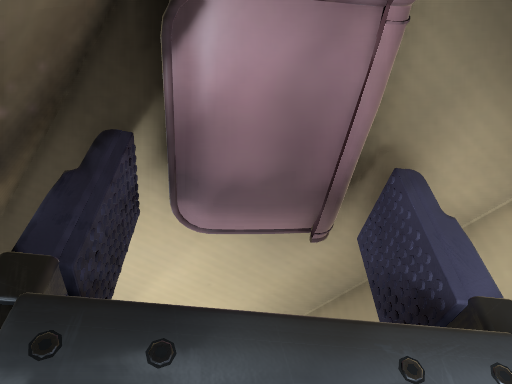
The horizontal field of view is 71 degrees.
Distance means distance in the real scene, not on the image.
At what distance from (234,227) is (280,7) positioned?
0.084m

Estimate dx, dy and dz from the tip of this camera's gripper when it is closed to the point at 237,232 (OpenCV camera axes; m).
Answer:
(-0.009, 0.017, 0.019)

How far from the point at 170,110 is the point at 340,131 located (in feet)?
0.180

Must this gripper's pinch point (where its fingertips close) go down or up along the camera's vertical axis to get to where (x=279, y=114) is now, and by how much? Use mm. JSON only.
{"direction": "up", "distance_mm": 24}

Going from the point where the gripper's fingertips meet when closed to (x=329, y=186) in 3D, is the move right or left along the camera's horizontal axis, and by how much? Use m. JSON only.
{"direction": "right", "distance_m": 0.027}

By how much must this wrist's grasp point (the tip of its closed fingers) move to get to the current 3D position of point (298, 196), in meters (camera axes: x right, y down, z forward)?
(0.015, 0.002, 0.005)

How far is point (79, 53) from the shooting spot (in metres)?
0.112

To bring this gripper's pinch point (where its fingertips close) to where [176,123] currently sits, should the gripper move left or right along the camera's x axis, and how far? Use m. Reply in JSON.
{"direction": "left", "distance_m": 0.027}

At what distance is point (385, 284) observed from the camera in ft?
0.394

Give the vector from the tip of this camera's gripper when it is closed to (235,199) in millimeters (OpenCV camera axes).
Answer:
(-9, 3, 2)

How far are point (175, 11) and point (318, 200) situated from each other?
82mm

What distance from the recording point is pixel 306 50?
99 mm

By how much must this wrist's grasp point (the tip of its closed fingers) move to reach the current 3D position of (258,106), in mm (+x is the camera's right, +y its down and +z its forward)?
(-1, -25, -23)

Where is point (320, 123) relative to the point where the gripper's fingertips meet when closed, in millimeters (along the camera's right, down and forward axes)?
(19, -22, -16)

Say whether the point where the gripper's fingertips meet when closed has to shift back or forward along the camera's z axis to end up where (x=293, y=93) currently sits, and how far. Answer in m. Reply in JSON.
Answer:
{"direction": "back", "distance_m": 0.024}

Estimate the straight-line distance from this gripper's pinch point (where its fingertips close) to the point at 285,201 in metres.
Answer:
0.012

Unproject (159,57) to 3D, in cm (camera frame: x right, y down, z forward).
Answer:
(-3.4, -4.7, 12.7)

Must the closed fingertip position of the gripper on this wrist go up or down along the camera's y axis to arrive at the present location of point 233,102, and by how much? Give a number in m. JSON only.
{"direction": "up", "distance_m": 0.026}

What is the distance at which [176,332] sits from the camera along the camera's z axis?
6.1cm

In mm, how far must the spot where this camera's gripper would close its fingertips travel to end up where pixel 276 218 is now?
18
